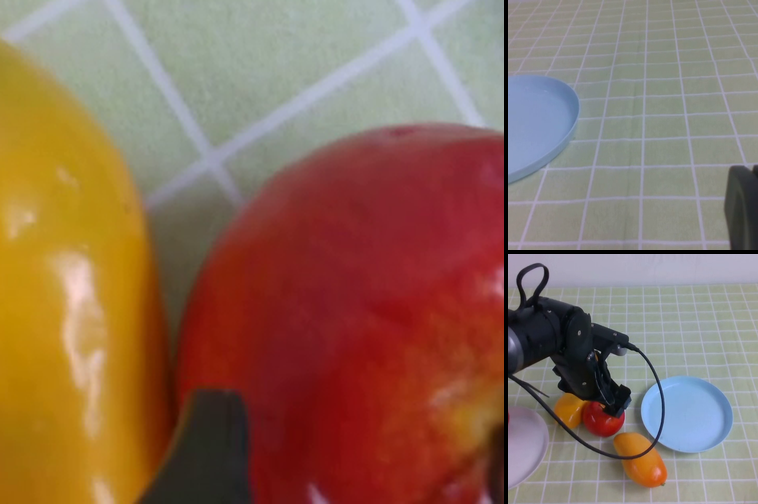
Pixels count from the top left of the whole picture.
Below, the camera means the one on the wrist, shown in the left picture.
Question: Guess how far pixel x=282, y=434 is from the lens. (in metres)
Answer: 0.135 metres.

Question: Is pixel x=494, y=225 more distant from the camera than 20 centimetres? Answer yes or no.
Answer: No.

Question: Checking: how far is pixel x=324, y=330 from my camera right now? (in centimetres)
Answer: 13.4 centimetres.

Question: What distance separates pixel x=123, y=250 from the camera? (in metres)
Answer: 0.153 metres.

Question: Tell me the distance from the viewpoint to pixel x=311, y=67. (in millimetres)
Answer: 189 millimetres.

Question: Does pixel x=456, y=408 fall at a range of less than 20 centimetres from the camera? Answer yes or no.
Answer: Yes.

